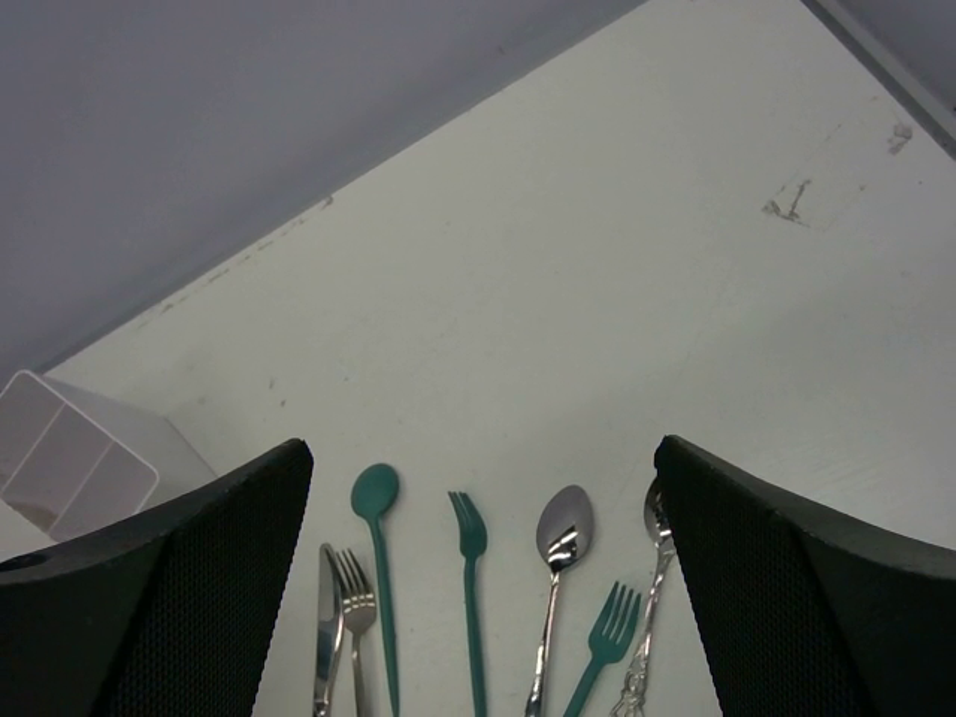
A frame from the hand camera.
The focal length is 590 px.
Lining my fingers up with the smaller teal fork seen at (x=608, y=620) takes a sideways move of 7.3 centimetres to the right.
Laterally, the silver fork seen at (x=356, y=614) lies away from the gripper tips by 9.6 centimetres to the left.
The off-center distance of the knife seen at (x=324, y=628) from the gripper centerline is 12.1 centimetres to the left.
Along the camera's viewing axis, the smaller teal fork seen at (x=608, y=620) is 35.4 centimetres out.
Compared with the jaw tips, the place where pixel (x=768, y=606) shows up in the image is lower.
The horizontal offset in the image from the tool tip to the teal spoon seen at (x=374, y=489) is 8.8 centimetres to the left.
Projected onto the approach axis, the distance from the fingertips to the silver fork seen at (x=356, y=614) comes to 5.2 centimetres.
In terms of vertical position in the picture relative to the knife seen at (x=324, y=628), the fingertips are further up.
